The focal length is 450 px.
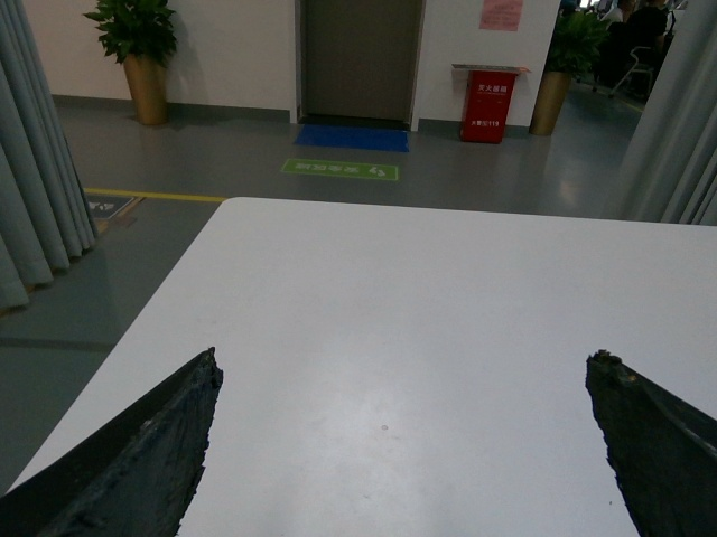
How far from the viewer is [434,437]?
13.41 inches

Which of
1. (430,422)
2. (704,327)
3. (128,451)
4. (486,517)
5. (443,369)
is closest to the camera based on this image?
(128,451)

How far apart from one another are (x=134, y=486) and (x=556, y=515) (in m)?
0.302

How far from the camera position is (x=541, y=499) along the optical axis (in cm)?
29.9

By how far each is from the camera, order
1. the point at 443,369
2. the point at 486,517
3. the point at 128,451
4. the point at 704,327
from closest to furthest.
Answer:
the point at 128,451 → the point at 486,517 → the point at 443,369 → the point at 704,327

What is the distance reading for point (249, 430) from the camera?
34.1 centimetres

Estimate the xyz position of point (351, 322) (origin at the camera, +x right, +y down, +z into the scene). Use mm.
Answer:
(-7, 50, 469)

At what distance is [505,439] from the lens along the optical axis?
13.47 inches

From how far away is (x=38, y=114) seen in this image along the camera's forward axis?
54.63 inches

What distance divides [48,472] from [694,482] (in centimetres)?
10.0

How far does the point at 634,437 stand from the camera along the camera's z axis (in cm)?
8.4

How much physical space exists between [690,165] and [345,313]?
1.298 metres

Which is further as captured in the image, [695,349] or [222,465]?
[695,349]

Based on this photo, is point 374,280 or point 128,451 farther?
point 374,280

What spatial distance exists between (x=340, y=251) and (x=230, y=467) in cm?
34.3

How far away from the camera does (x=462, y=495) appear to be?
300 mm

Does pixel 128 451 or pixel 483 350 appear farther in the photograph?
pixel 483 350

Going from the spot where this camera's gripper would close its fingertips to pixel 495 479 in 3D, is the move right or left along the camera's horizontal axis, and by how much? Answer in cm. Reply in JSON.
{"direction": "right", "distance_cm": 8.7}

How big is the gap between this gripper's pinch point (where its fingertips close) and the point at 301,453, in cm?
25.3

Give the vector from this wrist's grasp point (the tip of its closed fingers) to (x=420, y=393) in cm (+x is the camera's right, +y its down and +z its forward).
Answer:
(4.5, 8.0, 28.1)

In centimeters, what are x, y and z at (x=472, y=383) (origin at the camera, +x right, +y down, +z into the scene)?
(10.1, 9.6, 39.6)

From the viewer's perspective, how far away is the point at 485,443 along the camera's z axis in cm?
33.8

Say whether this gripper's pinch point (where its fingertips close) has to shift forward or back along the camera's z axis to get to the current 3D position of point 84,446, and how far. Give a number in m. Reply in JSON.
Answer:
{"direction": "back", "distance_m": 0.033}

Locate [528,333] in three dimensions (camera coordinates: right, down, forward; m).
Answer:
(0.177, 0.061, 0.465)

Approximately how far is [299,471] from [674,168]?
1502 mm

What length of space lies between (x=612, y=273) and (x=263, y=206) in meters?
0.521

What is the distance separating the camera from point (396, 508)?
290 mm
